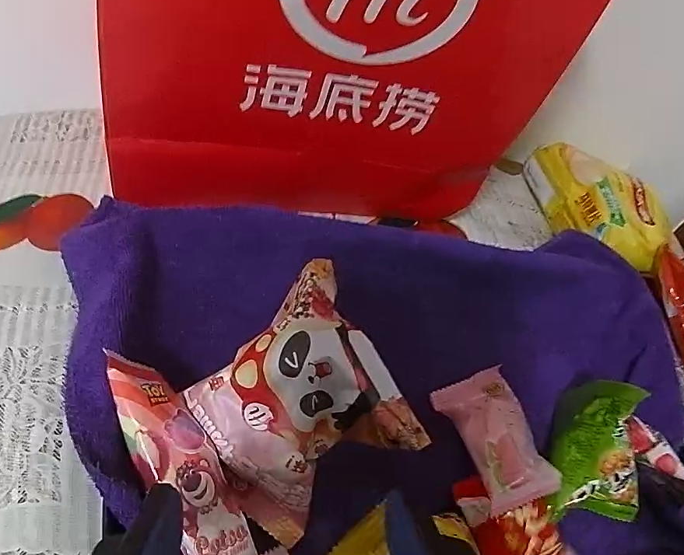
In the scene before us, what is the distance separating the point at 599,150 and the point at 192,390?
17.77 inches

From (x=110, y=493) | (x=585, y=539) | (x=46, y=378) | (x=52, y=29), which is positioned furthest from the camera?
(x=52, y=29)

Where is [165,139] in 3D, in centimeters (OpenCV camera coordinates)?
(-8.6, -7.3, 22.4)

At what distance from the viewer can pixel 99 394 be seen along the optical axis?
15.1 cm

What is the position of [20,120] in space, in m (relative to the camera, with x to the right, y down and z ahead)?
(-0.224, -0.128, 0.279)

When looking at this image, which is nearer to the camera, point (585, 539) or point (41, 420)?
point (41, 420)

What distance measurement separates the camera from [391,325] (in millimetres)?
250

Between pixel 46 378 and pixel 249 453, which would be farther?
pixel 46 378

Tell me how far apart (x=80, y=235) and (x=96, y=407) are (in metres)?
0.10

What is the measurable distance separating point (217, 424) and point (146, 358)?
44 mm

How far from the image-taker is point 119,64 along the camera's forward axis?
0.18 meters

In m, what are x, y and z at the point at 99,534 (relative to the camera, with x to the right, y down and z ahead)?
(-0.094, 0.097, 0.148)

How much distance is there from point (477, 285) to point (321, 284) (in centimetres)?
13.0

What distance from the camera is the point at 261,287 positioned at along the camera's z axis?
0.752 ft

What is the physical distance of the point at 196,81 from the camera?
0.20m

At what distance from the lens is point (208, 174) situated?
0.25 metres

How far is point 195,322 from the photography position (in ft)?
0.69

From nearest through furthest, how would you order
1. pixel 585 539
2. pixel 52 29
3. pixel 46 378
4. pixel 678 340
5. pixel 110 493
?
pixel 110 493 < pixel 46 378 < pixel 585 539 < pixel 52 29 < pixel 678 340

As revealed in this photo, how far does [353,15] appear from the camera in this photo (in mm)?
181

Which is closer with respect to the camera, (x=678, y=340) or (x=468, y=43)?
(x=468, y=43)

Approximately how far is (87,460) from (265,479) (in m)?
0.06

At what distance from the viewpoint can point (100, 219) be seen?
0.22m

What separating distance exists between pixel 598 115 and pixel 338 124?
30.3 centimetres
